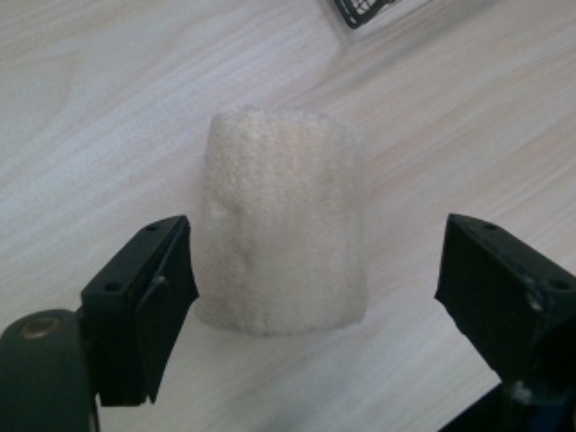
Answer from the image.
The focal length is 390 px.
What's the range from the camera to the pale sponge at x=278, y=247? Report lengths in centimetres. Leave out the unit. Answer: 12.7
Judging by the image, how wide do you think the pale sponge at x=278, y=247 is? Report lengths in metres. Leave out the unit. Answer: 0.059
